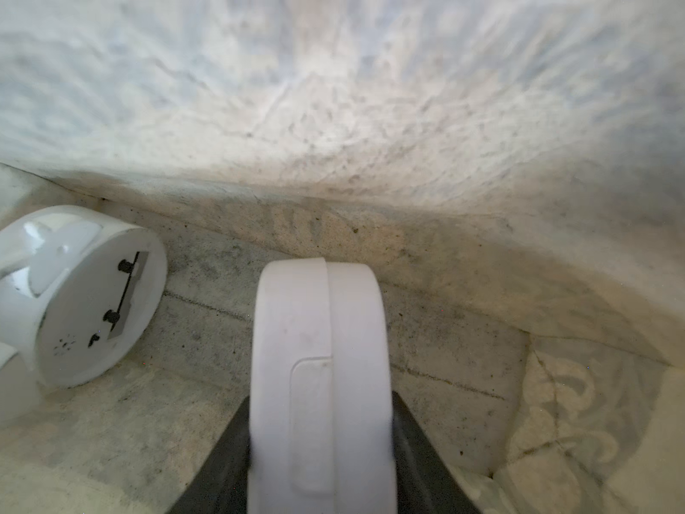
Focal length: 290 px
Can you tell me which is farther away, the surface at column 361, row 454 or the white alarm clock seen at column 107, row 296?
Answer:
The white alarm clock seen at column 107, row 296
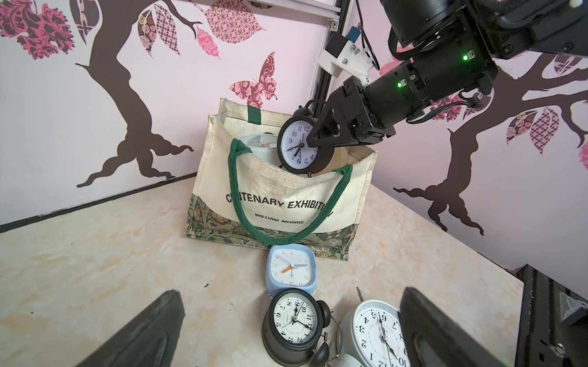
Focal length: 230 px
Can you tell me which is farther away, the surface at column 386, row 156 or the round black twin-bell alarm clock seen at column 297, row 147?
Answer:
The surface at column 386, row 156
